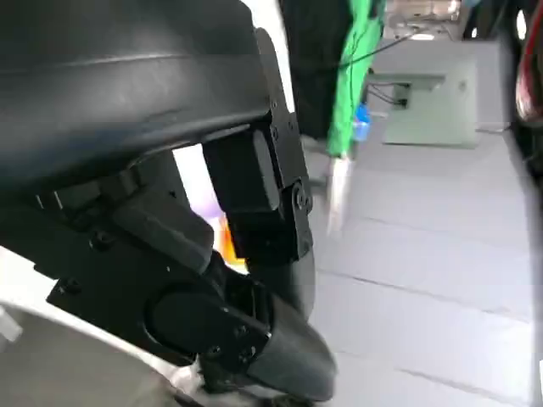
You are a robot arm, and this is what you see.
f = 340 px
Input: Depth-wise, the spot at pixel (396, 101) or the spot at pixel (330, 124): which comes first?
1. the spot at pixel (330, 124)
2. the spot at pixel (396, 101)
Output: 1
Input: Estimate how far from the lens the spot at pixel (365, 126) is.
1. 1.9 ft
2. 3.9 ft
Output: 2
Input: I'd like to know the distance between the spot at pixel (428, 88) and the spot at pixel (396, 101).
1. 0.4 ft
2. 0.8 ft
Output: 1
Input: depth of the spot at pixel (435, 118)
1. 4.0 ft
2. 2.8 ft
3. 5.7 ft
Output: 1
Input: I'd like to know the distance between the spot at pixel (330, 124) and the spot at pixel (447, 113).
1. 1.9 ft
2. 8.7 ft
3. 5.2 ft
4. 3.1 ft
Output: 1
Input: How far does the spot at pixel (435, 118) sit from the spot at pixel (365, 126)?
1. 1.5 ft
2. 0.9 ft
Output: 2
